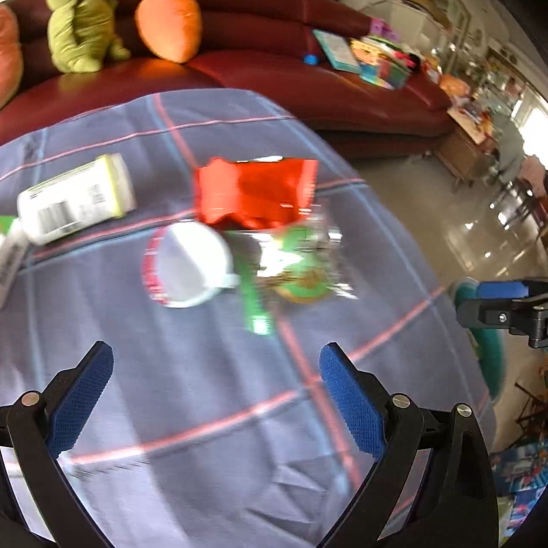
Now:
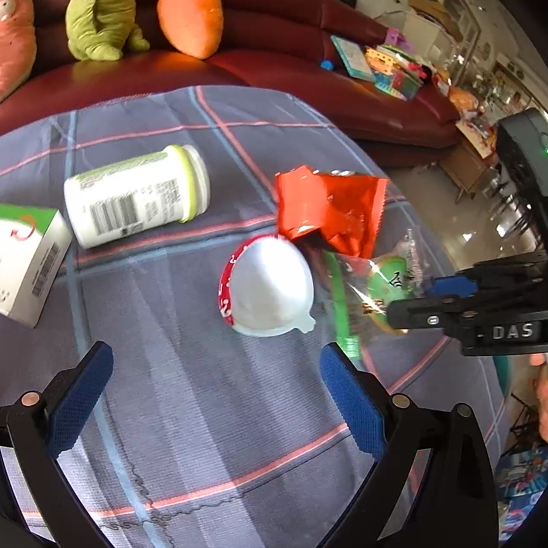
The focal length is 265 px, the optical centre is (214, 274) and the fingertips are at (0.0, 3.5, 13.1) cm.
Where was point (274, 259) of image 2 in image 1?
[193, 244]
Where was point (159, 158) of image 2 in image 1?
[88, 168]
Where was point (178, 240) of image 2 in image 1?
[113, 234]
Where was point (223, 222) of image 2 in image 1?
[154, 216]
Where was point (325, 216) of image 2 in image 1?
[237, 202]
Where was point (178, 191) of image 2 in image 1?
[102, 193]
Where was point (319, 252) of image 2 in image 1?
[239, 236]
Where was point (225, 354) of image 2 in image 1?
[143, 328]
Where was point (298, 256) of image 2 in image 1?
[219, 240]
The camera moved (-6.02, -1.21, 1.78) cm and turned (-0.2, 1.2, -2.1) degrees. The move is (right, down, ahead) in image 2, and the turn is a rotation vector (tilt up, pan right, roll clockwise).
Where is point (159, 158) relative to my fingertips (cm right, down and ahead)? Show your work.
Same point in image 1: (88, 168)
Lens distortion: too large to triangulate
Depth ≈ 15.3 cm
Right of the camera ≈ -3.4 cm
Down from the camera ≈ -7.3 cm
Offset = (right, down, depth) - fingertips = (-3.4, -7.3, 15.3) - (0.0, 3.5, 13.1) = (-3.4, -10.8, 2.2) cm
If I closed now, would that point be between the fingertips? no
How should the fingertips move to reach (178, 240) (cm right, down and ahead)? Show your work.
Same point in image 1: (113, 234)
Lens distortion: too large to triangulate
Depth ≈ 18.3 cm
Right of the camera = (x - centre x) * depth / focal length = (178 - 214) * 18.3 / 265 = -2.5 cm
Down from the camera = (y - centre y) * depth / focal length = (240 - 274) * 18.3 / 265 = -2.3 cm
Offset = (right, down, depth) - fingertips = (-2.5, -2.3, 18.3) - (0.0, 3.5, 13.1) = (-2.5, -5.8, 5.2) cm
If I closed now, would that point be between the fingertips? no
